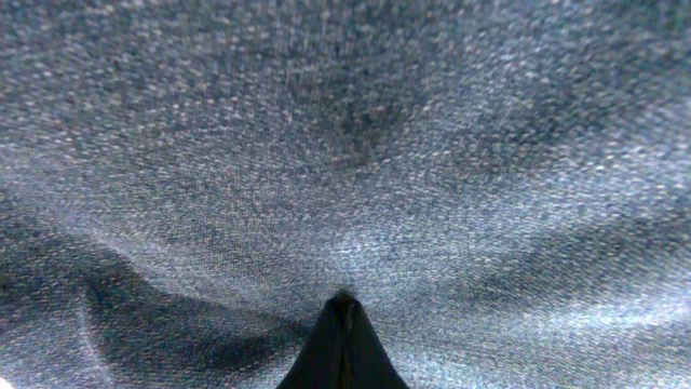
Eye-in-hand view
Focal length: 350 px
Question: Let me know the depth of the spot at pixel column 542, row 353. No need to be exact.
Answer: Roughly 10 centimetres.

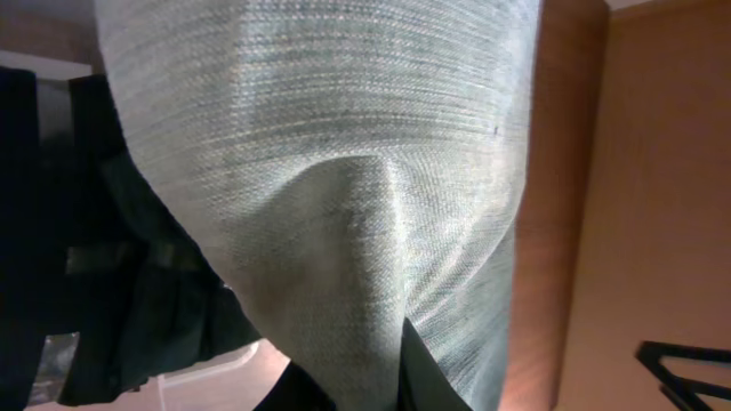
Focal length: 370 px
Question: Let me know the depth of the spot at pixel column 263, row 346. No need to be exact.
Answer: Roughly 31 centimetres.

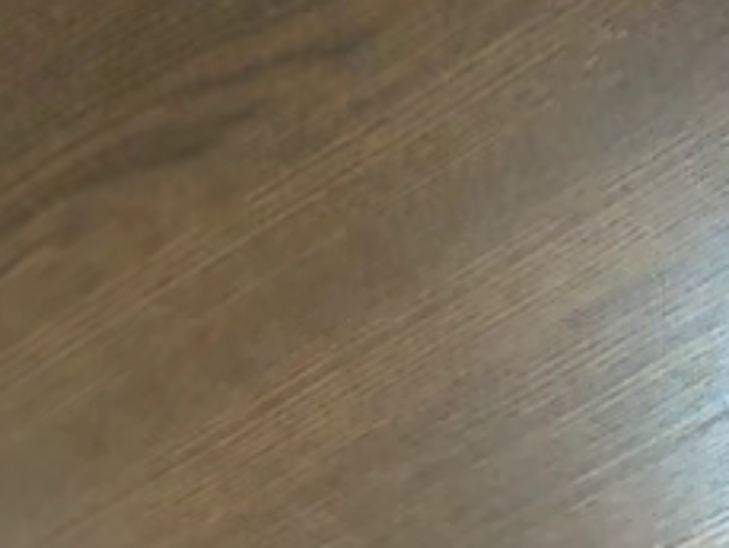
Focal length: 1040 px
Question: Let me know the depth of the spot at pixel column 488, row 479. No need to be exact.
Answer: Roughly 32 centimetres.

